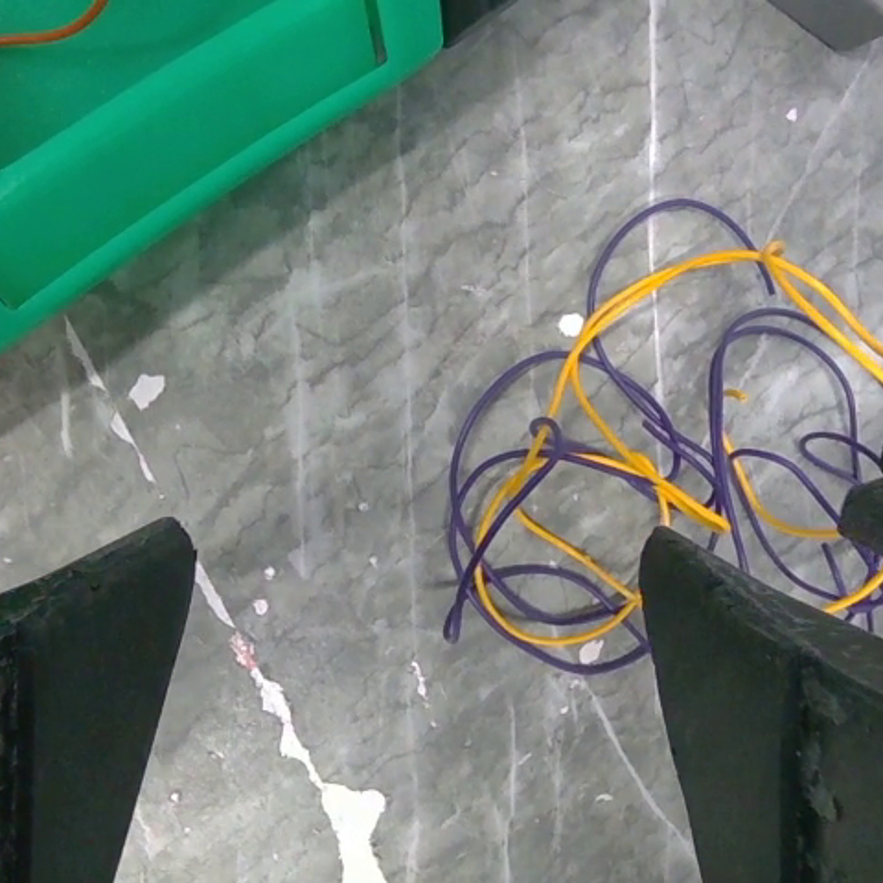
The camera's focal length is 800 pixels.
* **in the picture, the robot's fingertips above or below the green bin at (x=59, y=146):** below
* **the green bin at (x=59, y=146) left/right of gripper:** left
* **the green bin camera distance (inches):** 5.3
